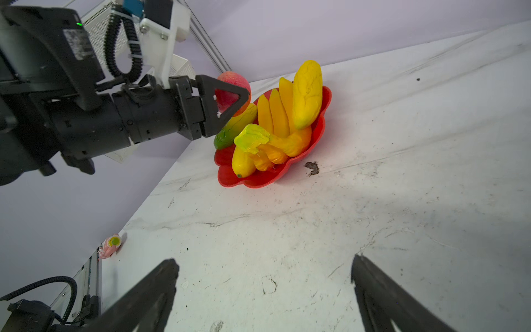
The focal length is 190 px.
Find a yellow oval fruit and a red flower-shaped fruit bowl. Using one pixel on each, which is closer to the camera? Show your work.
Yellow oval fruit: at (308, 76), depth ≈ 29.6 cm
Red flower-shaped fruit bowl: at (224, 159), depth ≈ 38.8 cm
Depths: 29.6 < 38.8
Closer to the camera: yellow oval fruit
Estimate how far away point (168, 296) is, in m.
0.088
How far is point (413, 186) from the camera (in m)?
0.210
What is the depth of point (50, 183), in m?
0.510
